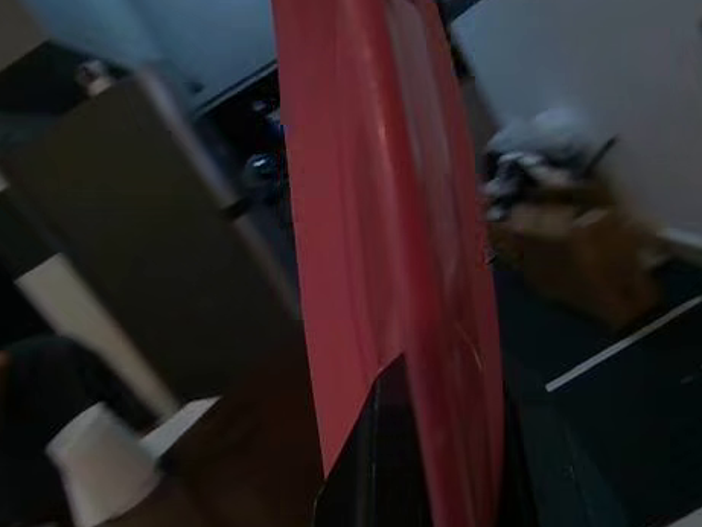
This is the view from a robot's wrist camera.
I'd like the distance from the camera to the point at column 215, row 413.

About 33.8 in.

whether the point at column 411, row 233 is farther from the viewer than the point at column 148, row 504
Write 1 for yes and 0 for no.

0

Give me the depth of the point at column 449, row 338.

About 2.7 in.

